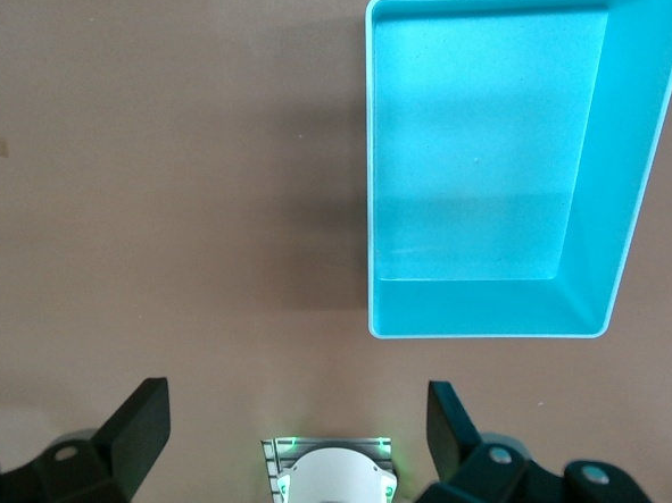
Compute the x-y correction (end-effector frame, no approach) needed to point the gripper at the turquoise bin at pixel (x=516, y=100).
Relative to where the gripper currently aims, the turquoise bin lies 0.203 m to the right and 0.161 m up.
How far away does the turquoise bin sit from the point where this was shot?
The depth of the turquoise bin is 0.447 m.
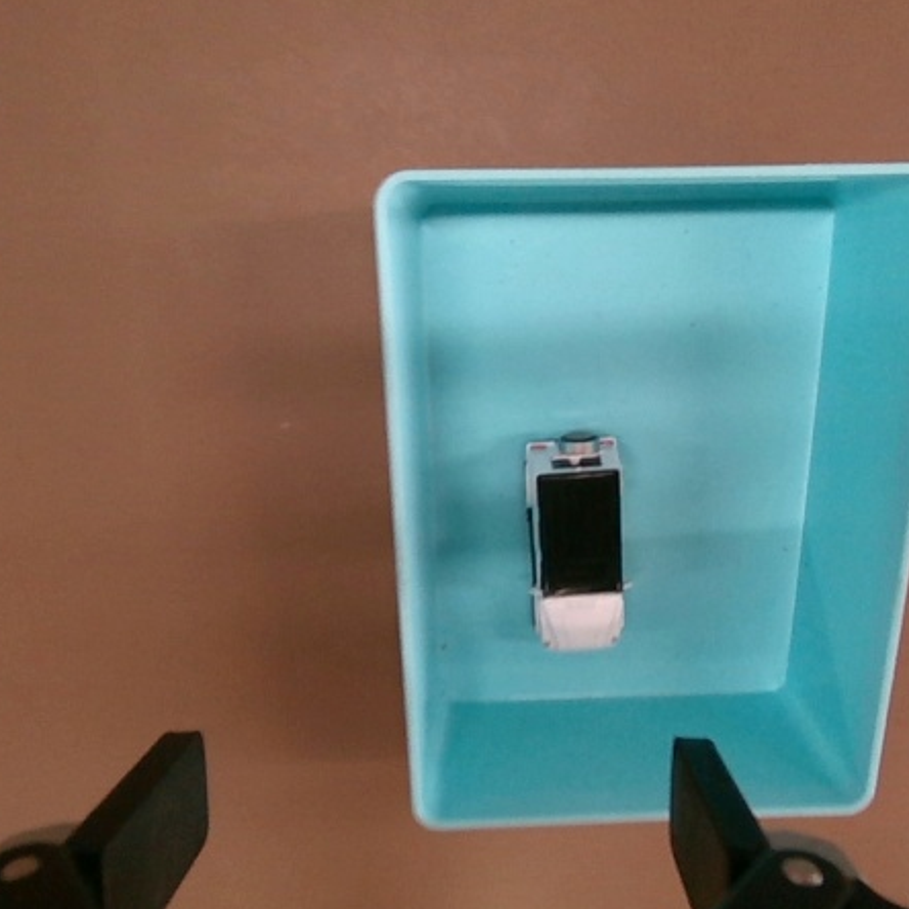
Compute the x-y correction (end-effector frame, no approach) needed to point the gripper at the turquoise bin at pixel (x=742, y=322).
Relative to where the gripper currently aims, the turquoise bin lies 0.146 m to the right and 0.108 m up.
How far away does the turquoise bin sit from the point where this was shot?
The depth of the turquoise bin is 0.432 m.
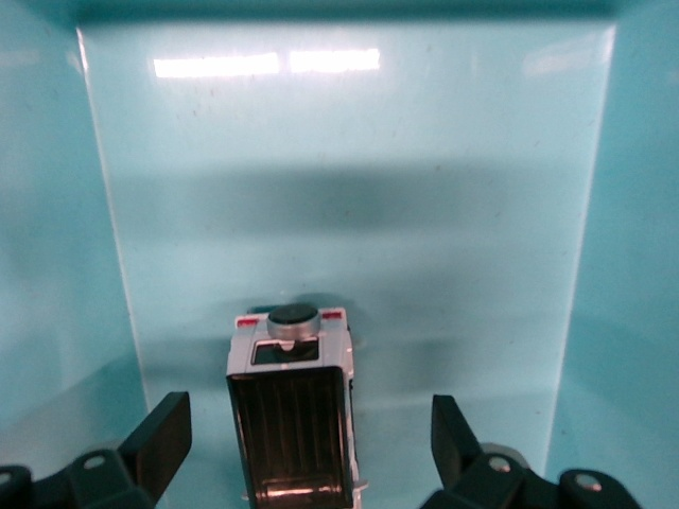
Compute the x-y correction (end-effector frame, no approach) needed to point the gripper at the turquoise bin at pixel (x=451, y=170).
Relative to where the gripper currently aims, the turquoise bin lies 0.060 m to the right and 0.095 m up.
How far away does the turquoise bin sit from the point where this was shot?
The depth of the turquoise bin is 0.182 m.
